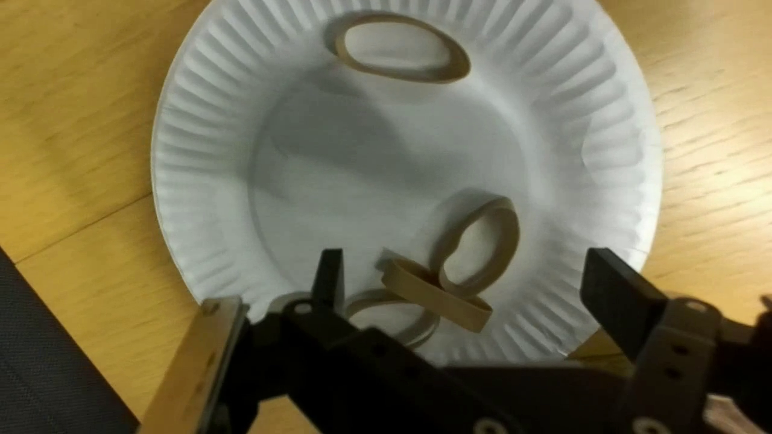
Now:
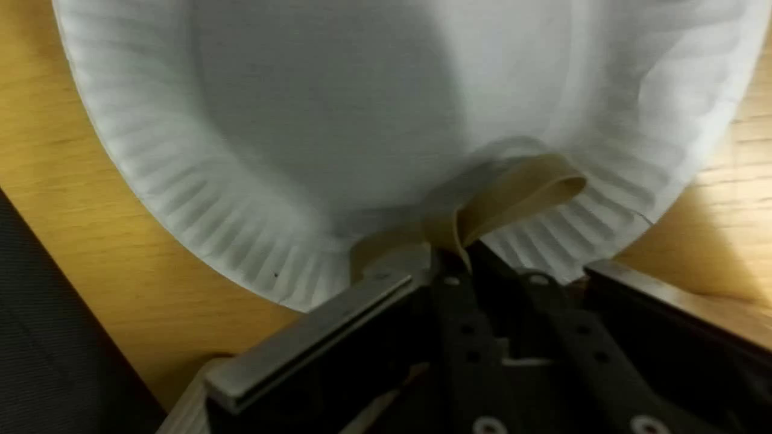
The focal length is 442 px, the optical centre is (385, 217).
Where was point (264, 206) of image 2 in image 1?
hidden
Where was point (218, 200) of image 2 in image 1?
hidden
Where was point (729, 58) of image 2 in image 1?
[633, 124]
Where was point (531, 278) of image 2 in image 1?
on the gripper
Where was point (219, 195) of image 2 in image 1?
hidden
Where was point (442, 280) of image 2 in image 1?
on the gripper
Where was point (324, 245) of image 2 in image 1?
hidden
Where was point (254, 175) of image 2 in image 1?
hidden
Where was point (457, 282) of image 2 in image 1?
on the gripper
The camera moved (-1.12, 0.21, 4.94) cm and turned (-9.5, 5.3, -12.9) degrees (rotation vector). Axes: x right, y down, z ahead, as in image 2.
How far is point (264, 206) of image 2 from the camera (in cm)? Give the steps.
In image 1: hidden, so can't triangulate
Estimated depth ≈ 19.6 cm
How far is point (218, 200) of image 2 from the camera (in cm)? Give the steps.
In image 1: hidden, so can't triangulate
Estimated depth ≈ 19.0 cm
